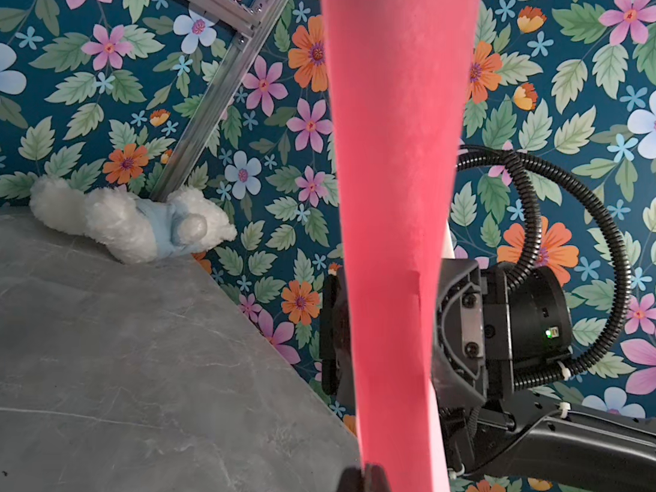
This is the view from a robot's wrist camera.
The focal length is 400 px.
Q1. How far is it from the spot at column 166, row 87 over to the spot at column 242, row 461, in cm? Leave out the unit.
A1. 57.6

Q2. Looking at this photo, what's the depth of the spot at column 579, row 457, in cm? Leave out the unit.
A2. 28.6

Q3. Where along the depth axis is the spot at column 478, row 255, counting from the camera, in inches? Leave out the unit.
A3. 26.3

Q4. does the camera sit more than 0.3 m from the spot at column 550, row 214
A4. yes

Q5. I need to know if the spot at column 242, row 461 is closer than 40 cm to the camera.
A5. no

